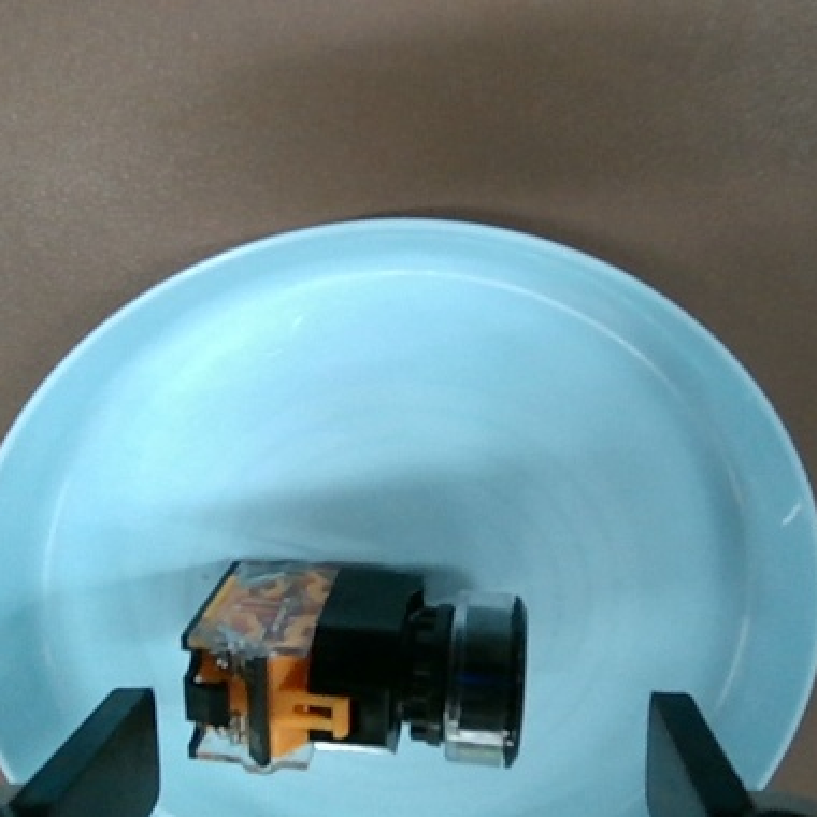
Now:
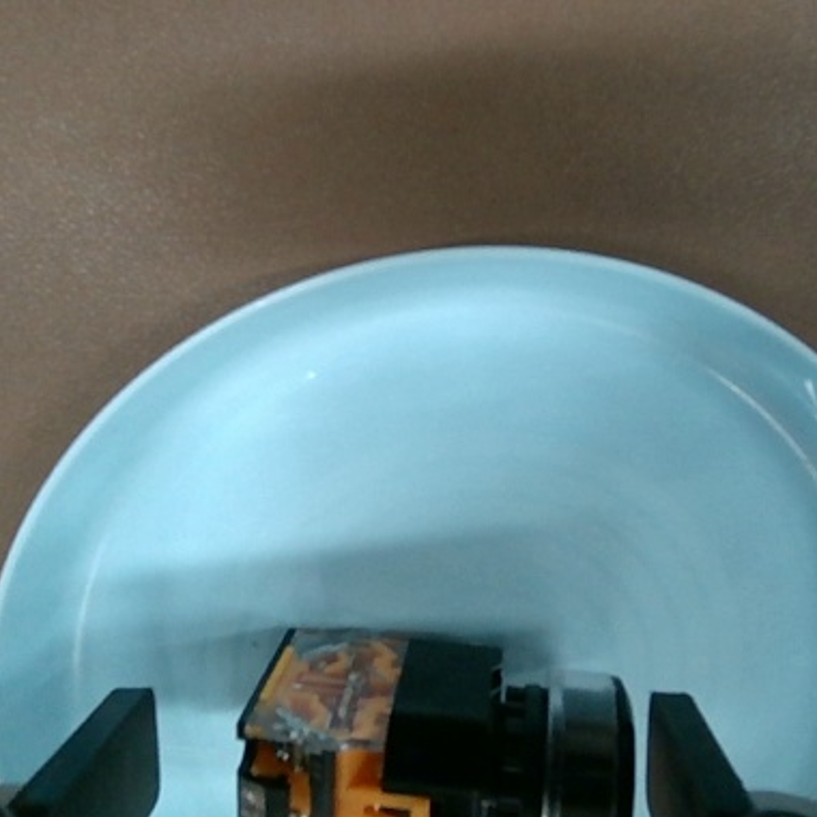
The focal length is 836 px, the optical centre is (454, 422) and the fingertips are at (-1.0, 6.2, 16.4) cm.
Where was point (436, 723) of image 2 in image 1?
[355, 635]
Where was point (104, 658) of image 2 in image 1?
[70, 592]
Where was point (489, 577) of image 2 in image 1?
[414, 513]
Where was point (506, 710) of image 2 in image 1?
[417, 624]
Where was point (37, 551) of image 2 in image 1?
[3, 497]
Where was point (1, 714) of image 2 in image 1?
out of view
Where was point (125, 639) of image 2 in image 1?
[89, 575]
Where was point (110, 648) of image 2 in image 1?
[76, 583]
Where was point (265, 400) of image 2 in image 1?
[206, 357]
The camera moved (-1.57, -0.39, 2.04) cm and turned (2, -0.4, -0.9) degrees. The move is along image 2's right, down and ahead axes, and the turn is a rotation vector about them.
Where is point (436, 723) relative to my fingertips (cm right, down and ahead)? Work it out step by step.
Match in image 1: (355, 635)
Lens distortion: small
Without the rotation = (355, 635) rotated by (-2, 0.4, 0.9) degrees = (356, 665)
Disparity in x = 356 - 436 = -80 px
Pixels from centre = 356 - 454 = -98 px
Depth = (focal length * move right - pixels from centre * move ahead) / disparity = (836 * (-1.57) - (-98) * 2.04) / (-80) = (-1312.52 - (-199.92)) / (-80) = -1112.6 / (-80) = 13.9 cm
Right of the camera = (x - centre x) * depth / focal length = (436 - 454) * 13.9 / 836 = -0.3 cm
Down from the camera = (y - centre y) * depth / focal length = (723 - 422) * 13.9 / 836 = 5.0 cm
From the fingertips = (right, down, depth) - fingertips = (-0.3, 5.0, 13.9) - (-1.0, 6.2, 16.4) = (0.7, -1.2, -2.5) cm
If I closed now, would that point be between the fingertips? maybe
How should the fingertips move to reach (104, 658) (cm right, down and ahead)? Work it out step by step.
Match in image 1: (70, 592)
Lens distortion: small
Without the rotation = (70, 592) rotated by (-2, 0.4, 0.9) degrees = (71, 616)
Disparity in y = 616 - 658 = -42 px
Pixels from centre = 616 - 422 = 194 px
Depth = (focal length * move down - pixels from centre * move ahead) / disparity = (836 * (-0.39) - 194 * 2.04) / (-42) = (-326.04 - 395.76) / (-42) = -721.8 / (-42) = 17.2 cm
Right of the camera = (x - centre x) * depth / focal length = (104 - 454) * 17.2 / 836 = -7.2 cm
Down from the camera = (y - centre y) * depth / focal length = (658 - 422) * 17.2 / 836 = 4.9 cm
From the fingertips = (right, down, depth) - fingertips = (-7.2, 4.9, 17.2) - (-1.0, 6.2, 16.4) = (-6.2, -1.3, 0.8) cm
If I closed now, would that point be between the fingertips? no
